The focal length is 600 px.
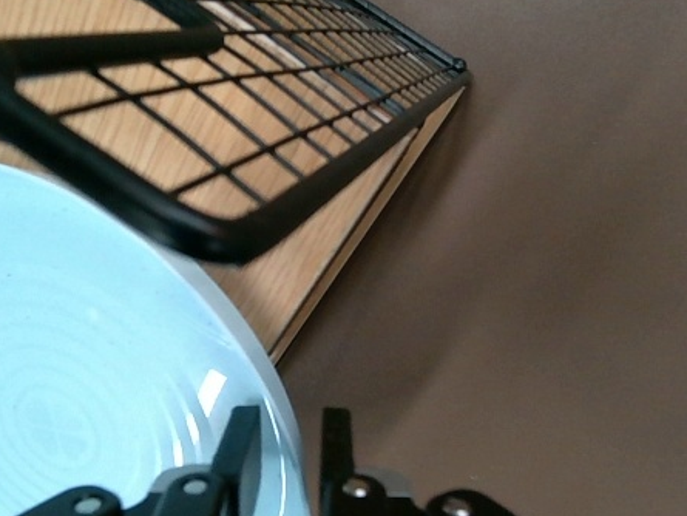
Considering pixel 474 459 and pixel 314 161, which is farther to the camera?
pixel 474 459

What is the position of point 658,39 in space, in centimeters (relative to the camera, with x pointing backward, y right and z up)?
(-24.9, 13.3, 9.3)

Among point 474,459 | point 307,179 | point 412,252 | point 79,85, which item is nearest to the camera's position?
point 307,179

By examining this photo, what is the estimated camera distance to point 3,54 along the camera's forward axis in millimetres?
54

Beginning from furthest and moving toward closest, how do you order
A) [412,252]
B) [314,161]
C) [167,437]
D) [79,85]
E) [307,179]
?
[412,252] > [167,437] > [79,85] > [314,161] > [307,179]

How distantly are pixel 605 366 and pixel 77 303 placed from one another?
0.830 feet

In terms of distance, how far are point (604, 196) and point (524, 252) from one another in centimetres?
4.5

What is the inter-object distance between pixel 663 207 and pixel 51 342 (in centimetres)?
25.6

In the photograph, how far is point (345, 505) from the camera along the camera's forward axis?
115mm

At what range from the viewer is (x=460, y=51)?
272mm

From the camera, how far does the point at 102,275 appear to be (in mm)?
161

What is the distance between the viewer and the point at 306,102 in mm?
122

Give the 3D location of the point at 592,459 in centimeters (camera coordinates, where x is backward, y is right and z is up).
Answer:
(-32.7, 13.3, -10.8)

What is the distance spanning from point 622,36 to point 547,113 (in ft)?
0.14

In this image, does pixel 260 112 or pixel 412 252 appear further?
pixel 412 252

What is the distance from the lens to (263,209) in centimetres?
6.2

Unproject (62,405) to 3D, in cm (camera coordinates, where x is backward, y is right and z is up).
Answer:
(-18.6, -8.8, -4.6)

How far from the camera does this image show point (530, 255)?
11.69 inches

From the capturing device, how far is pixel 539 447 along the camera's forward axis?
33.3cm

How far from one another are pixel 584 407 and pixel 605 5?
198 mm

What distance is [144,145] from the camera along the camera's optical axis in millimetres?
152

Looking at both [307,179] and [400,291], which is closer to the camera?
[307,179]
